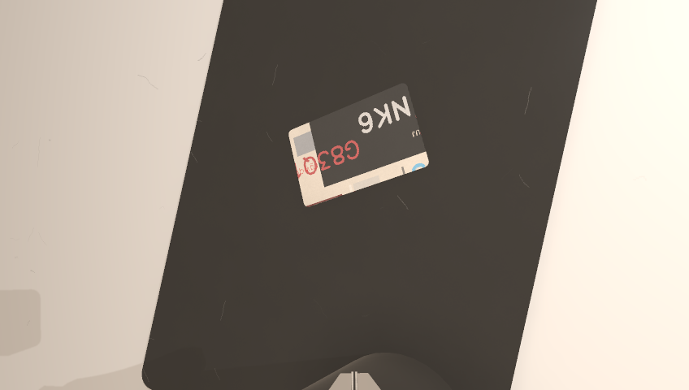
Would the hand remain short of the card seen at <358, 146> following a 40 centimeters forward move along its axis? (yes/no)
no

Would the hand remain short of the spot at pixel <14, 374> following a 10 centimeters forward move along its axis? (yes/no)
yes

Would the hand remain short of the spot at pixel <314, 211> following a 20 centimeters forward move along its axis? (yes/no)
no

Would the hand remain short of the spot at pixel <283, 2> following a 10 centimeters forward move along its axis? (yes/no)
yes

